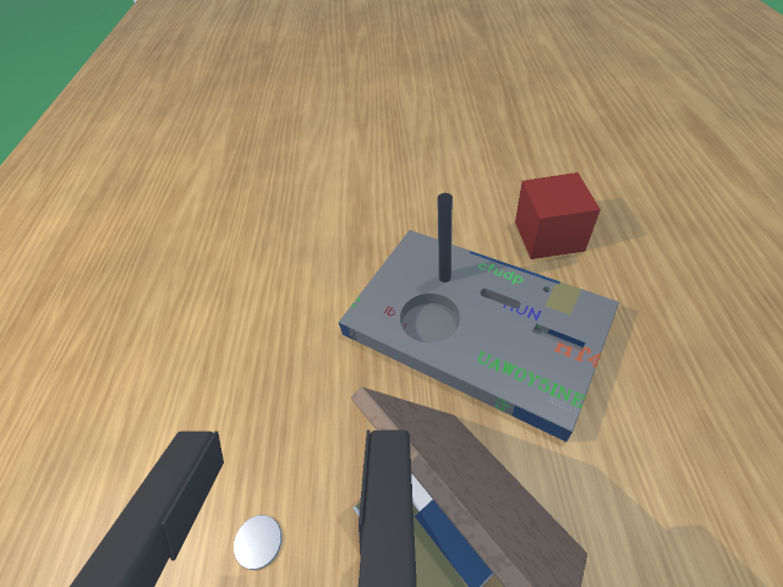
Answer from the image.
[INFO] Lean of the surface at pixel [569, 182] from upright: 90°
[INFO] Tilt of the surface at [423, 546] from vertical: 90°
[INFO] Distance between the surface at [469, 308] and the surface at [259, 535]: 15 cm
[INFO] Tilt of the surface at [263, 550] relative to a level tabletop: 0°
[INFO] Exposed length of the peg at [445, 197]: 6 cm
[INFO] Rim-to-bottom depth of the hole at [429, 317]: 1 cm
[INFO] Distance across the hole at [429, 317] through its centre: 3 cm
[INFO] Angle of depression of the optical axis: 52°
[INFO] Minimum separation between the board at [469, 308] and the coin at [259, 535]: 10 cm
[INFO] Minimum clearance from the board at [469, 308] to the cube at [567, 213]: 2 cm
